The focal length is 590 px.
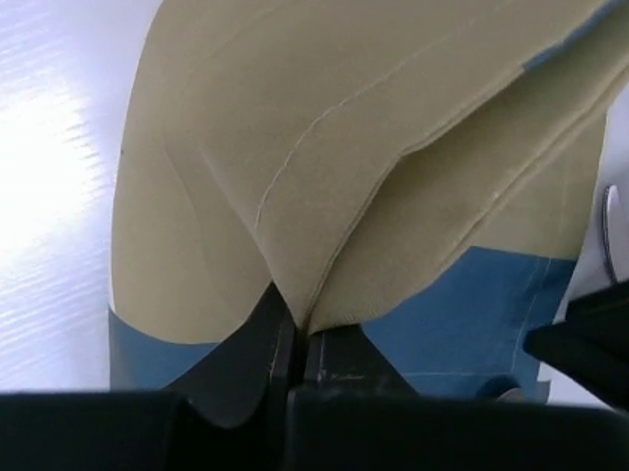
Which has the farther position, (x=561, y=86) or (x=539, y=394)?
(x=539, y=394)

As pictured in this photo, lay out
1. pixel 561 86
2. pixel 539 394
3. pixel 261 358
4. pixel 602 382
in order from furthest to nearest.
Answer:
pixel 539 394
pixel 602 382
pixel 561 86
pixel 261 358

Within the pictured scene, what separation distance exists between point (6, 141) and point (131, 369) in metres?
0.122

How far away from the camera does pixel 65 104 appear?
0.266 metres

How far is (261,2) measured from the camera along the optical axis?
9.91 inches

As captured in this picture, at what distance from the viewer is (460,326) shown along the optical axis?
1.177 feet

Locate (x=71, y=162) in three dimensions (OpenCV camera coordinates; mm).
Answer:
(-110, -33, 271)

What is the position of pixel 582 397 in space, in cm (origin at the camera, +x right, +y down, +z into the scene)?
(19.0, 11.4, 41.2)

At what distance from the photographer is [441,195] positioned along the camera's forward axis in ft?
0.421

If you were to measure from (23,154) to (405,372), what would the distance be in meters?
0.235

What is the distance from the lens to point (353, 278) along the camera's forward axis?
11.7cm

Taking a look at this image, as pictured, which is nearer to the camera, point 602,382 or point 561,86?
point 561,86

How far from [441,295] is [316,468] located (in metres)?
0.327

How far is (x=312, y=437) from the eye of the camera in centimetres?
3.3

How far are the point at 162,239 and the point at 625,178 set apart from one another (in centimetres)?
29.4

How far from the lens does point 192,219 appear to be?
272 mm

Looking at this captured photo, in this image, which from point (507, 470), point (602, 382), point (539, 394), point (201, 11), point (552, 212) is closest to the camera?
point (507, 470)

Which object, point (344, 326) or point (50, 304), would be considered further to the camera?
point (50, 304)

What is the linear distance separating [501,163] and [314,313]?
0.177 ft

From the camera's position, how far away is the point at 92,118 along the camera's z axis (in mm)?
269

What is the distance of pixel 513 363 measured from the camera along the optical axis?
37.9 centimetres

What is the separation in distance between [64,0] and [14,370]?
0.173m

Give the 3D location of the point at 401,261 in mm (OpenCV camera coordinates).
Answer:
(18, 5, 122)
